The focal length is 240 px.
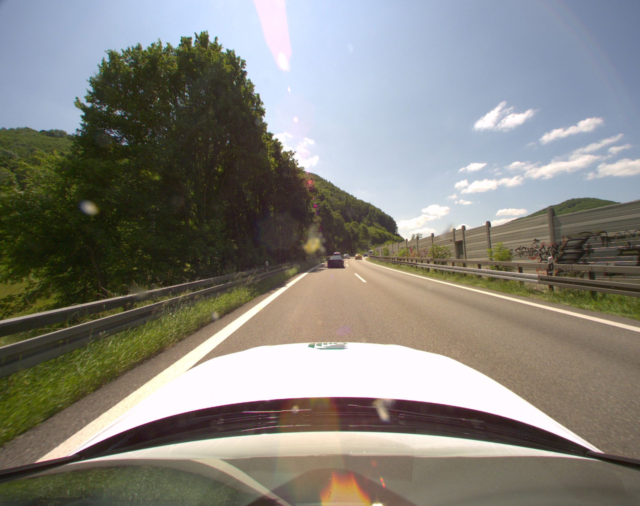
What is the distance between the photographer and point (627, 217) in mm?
7932

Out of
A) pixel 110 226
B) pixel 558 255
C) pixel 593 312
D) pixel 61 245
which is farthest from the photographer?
pixel 61 245

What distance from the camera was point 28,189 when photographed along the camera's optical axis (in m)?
10.4

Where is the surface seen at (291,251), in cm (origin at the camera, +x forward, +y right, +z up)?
(3065, -425, -5)

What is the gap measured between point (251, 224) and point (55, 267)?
2349 cm

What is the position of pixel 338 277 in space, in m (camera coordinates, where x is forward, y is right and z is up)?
(15.66, 0.94, -1.66)

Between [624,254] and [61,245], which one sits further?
[61,245]

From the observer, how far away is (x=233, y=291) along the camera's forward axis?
7.58 metres

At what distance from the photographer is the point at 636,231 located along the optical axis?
25.4 ft

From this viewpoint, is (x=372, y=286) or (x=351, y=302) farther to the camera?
(x=372, y=286)

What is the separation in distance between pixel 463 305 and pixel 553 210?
23.7 ft

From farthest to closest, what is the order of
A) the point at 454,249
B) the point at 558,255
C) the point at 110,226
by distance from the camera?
1. the point at 454,249
2. the point at 110,226
3. the point at 558,255

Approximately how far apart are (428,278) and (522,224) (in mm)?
5208

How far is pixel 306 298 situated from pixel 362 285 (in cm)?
411

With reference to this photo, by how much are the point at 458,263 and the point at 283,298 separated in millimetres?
11753

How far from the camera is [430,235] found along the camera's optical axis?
886 inches

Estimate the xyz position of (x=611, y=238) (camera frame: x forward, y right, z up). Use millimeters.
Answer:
(8301, 9959, 447)

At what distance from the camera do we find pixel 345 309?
21.6ft

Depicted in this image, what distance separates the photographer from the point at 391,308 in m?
6.54

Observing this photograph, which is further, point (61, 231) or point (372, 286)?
point (61, 231)

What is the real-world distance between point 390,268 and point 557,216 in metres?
14.6

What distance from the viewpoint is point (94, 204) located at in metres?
12.9

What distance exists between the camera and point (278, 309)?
6802mm
